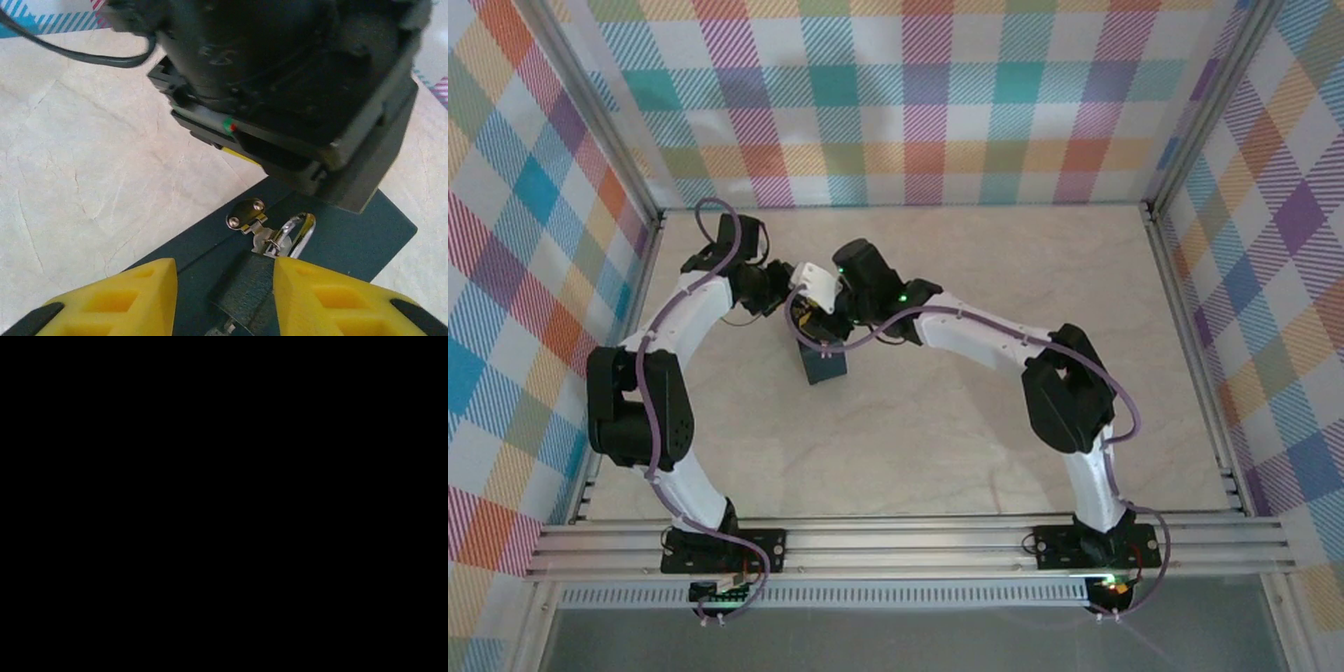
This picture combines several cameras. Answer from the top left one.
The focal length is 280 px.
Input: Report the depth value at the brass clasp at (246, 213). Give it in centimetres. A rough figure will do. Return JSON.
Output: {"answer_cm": 14}
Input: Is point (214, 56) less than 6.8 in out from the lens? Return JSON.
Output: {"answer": true}
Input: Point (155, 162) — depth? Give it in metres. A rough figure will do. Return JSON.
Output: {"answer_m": 0.30}
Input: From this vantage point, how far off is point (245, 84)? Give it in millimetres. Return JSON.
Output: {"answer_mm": 82}
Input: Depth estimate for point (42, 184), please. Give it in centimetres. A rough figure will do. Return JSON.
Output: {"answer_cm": 27}
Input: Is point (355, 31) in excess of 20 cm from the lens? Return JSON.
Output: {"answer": false}
